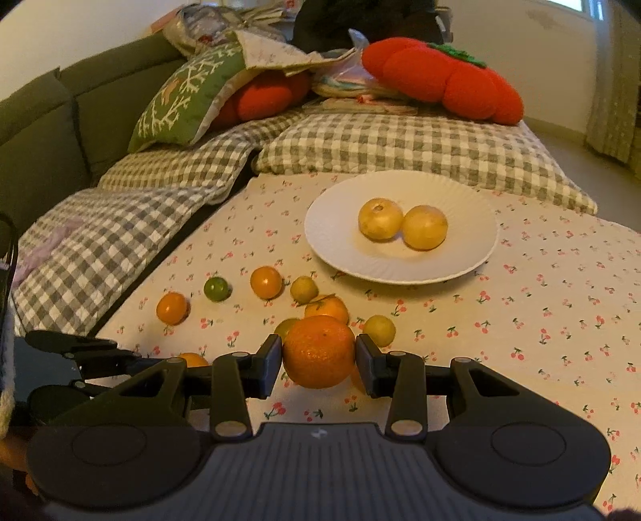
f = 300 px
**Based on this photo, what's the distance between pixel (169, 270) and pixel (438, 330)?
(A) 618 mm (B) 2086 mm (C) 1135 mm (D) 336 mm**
D

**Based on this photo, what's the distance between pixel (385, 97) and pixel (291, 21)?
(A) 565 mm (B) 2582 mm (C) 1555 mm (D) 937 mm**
D

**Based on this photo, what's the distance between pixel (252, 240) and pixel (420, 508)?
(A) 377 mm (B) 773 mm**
A

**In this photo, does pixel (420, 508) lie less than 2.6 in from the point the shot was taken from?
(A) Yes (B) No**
A

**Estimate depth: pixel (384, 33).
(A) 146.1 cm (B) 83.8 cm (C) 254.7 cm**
B

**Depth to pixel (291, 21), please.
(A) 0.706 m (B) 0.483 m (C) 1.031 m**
C

